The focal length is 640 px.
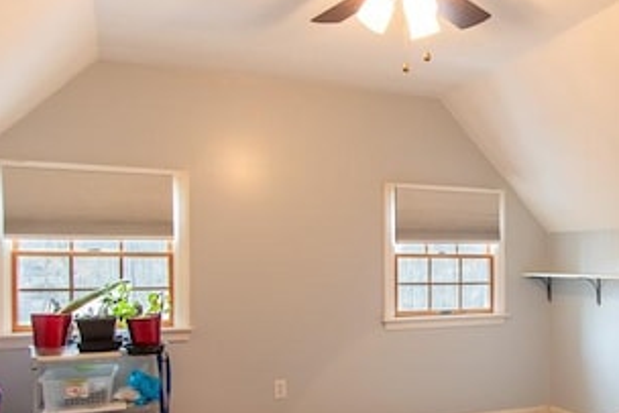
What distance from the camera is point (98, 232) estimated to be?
408 centimetres

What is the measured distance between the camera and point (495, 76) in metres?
4.00

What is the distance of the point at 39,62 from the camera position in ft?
11.4

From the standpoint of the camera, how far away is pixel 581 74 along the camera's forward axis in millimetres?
3361

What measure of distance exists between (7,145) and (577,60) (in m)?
3.19

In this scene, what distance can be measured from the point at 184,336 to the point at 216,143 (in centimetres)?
122

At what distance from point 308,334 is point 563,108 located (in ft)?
7.19

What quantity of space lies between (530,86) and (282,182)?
170cm

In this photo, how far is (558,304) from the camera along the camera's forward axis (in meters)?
4.73

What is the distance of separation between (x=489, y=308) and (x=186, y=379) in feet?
7.50

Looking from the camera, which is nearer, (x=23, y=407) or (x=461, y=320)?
(x=23, y=407)

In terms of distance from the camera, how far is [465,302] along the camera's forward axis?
15.7 feet

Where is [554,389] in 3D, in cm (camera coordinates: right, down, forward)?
(193, 144, 469)

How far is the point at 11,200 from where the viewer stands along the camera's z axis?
404 centimetres

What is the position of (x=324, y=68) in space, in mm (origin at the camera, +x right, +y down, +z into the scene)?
(122, -842, 4100)

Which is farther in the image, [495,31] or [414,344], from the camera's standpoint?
[414,344]

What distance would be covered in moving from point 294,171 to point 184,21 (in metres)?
1.25

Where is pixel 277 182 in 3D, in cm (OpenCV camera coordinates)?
(-18, -15, 434)

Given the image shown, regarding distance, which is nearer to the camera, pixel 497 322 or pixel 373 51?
pixel 373 51

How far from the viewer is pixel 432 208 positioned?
465cm

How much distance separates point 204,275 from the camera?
4.18 m
